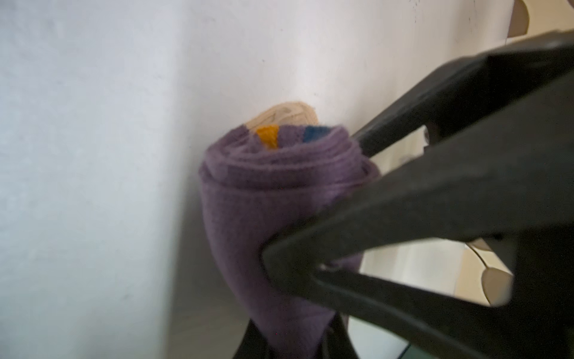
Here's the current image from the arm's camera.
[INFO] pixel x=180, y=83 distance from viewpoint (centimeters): 6.8
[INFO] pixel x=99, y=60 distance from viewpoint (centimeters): 5.5
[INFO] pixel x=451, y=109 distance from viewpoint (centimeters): 7.1
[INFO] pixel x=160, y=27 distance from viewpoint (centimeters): 6.3
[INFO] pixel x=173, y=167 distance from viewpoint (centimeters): 7.1
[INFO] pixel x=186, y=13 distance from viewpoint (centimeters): 6.6
